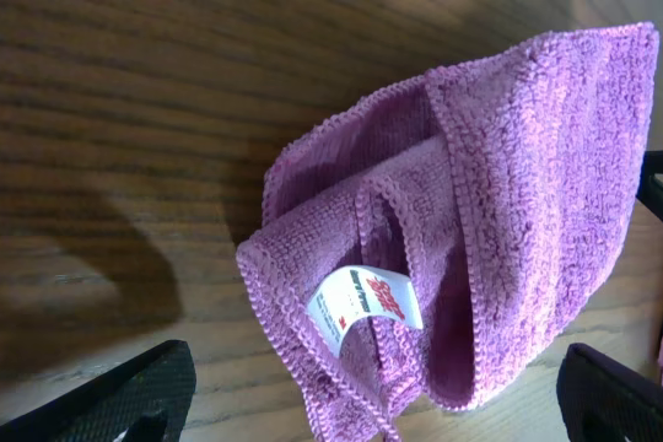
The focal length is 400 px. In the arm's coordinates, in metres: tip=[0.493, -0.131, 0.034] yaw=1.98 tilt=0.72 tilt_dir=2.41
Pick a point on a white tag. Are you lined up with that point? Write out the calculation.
White tag: pixel (362, 290)
Where the gripper would land if lowered vertically: (341, 344)
Offset right in the picture ≈ 0.005 m
Offset up in the picture ≈ 0.014 m
Picture right, in the arm's axes = (cos(yaw), sin(yaw)) = (cos(1.98), sin(1.98)) = (-0.398, 0.917)
Picture up, in the arm's axes = (-sin(yaw), cos(yaw)) = (-0.917, -0.398)
Move = offset right × picture right + offset up × picture up = 0.005 × (-0.398, 0.917) + 0.014 × (-0.917, -0.398) = (-0.015, -0.001) m
Target = tip + move = (0.493, -0.131) + (-0.015, -0.001) = (0.478, -0.132) m
Length of the move = √((-0.015)² + (-0.001)²) = 0.015 m
Lined up (within 0.02 m)? 0.015 < 0.02, so yes
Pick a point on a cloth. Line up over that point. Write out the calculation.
Cloth: pixel (458, 186)
Where the gripper would land if lowered vertically: (341, 344)
Offset right in the picture ≈ 0.028 m
Offset up in the picture ≈ 0.041 m
Picture right, in the arm's axes = (cos(yaw), sin(yaw)) = (cos(1.98), sin(1.98)) = (-0.398, 0.917)
Picture up, in the arm's axes = (-sin(yaw), cos(yaw)) = (-0.917, -0.398)
Move = offset right × picture right + offset up × picture up = 0.028 × (-0.398, 0.917) + 0.041 × (-0.917, -0.398) = (-0.049, 0.009) m
Target = tip + move = (0.493, -0.131) + (-0.049, 0.009) = (0.444, -0.122) m
Length of the move = √((-0.049)² + 0.009²) = 0.050 m
Lined up before moving (within 0.02 m)? 0.050 ≥ 0.02, so no
